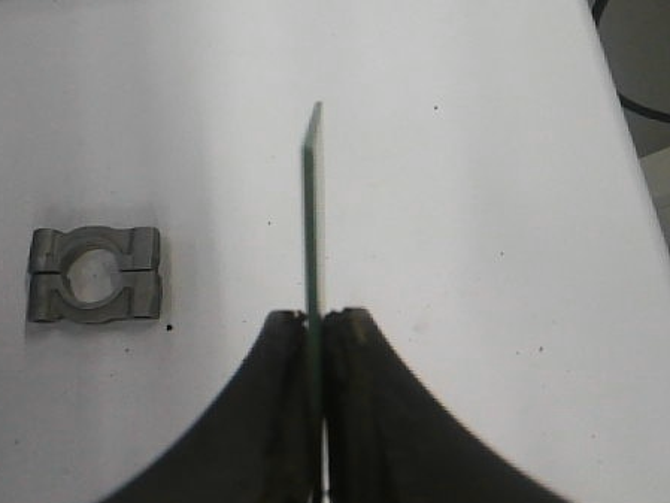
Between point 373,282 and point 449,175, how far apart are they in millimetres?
59

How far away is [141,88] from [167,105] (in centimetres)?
1.5

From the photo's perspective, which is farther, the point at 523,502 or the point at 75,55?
the point at 75,55

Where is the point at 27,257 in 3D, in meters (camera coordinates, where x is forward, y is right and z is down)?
(0.311, -0.131, 0.002)

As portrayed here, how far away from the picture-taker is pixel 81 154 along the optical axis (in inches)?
12.74

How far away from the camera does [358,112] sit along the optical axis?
1.077ft

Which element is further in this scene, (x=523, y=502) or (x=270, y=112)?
(x=270, y=112)

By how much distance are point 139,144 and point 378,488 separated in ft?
0.901

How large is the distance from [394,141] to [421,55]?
0.147 ft

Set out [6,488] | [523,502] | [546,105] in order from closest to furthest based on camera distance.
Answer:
[523,502] < [6,488] < [546,105]

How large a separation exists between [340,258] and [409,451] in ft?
0.765

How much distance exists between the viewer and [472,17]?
13.40 inches

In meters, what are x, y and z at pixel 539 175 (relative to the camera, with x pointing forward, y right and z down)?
(0.320, 0.089, -0.033)

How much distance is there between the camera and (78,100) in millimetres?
330

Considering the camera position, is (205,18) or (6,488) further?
(205,18)

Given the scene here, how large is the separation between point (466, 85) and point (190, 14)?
135 mm

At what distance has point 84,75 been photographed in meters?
0.334

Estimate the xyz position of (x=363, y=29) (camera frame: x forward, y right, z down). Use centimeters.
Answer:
(34.0, 1.3, -10.5)

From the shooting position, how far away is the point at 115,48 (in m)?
0.337

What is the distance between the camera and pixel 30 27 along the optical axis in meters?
0.340

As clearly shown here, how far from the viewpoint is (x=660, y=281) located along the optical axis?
0.307m

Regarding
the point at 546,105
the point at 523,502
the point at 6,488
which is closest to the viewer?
the point at 523,502

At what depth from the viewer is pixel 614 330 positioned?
30.3 centimetres
